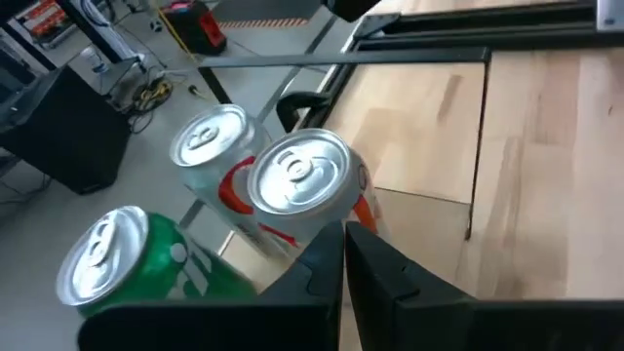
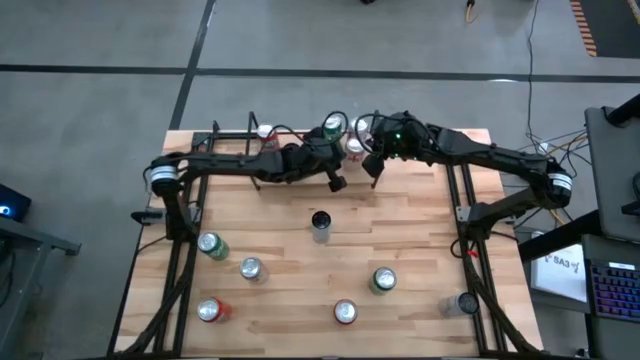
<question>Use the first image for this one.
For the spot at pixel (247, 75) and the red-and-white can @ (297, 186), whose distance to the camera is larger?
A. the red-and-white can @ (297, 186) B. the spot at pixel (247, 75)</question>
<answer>B. the spot at pixel (247, 75)</answer>
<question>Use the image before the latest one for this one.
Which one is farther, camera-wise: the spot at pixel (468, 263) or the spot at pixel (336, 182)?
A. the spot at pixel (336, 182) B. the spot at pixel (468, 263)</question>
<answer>B. the spot at pixel (468, 263)</answer>
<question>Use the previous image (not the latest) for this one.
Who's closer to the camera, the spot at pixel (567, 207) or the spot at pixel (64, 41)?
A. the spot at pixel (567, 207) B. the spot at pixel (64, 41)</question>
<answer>A. the spot at pixel (567, 207)</answer>
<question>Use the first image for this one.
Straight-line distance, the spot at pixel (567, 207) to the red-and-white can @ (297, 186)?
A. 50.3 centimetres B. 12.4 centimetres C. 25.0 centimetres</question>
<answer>C. 25.0 centimetres</answer>
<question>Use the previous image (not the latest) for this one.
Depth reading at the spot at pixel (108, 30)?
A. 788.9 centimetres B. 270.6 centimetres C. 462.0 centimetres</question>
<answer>B. 270.6 centimetres</answer>
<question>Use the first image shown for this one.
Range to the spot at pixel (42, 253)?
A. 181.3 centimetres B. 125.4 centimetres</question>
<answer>A. 181.3 centimetres</answer>
